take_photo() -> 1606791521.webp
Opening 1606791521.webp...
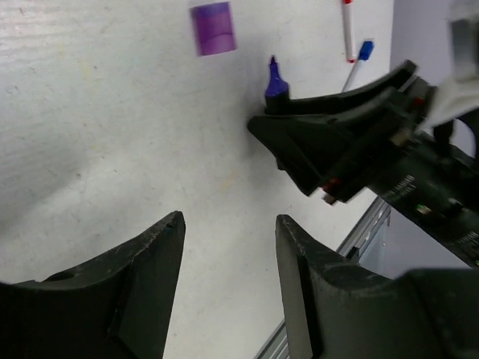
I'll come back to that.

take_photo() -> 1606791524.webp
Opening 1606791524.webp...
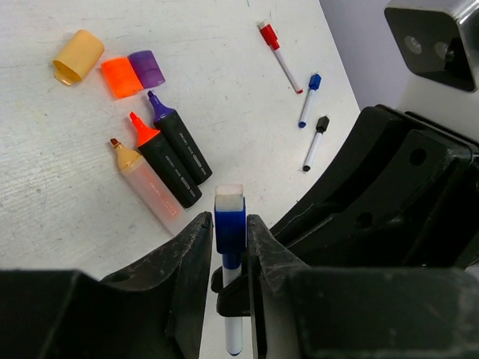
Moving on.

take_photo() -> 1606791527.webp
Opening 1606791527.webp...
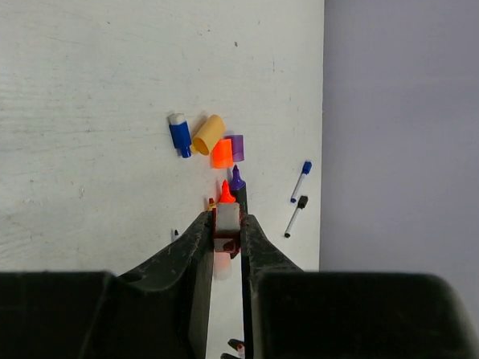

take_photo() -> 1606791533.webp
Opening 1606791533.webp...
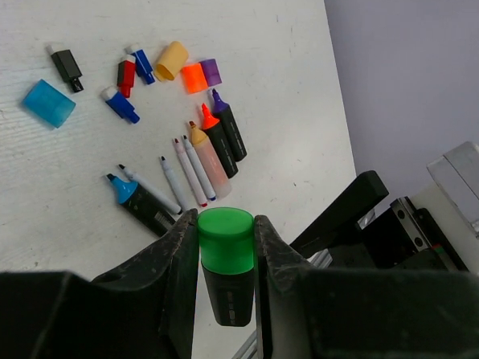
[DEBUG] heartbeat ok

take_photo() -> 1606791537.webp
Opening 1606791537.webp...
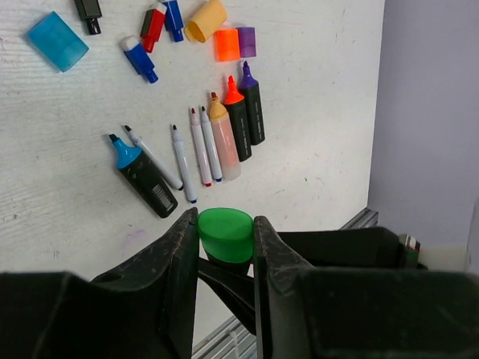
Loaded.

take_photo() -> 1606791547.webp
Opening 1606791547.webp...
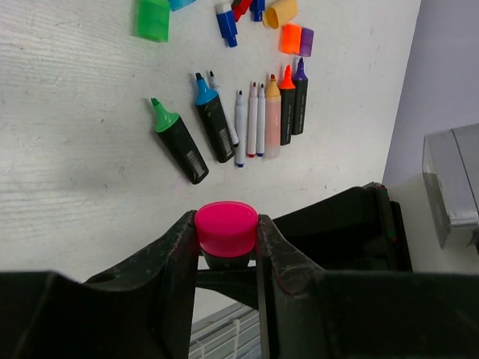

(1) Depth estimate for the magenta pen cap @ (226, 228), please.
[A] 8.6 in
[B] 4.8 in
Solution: B
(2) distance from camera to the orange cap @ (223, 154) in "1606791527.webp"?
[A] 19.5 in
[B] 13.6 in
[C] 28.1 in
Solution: B
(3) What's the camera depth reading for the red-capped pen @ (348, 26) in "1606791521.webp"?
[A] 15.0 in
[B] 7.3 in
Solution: A
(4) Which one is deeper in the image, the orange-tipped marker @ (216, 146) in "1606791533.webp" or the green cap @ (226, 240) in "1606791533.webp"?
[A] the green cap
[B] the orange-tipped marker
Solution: B
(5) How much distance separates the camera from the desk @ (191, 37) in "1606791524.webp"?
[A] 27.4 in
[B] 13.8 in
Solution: B
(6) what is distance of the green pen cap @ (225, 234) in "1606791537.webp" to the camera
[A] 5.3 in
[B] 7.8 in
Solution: A
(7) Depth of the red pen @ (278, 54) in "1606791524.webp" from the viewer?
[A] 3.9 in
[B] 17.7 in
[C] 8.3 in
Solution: B
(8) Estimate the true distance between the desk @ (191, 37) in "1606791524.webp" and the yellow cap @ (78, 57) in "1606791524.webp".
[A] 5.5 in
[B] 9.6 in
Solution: A
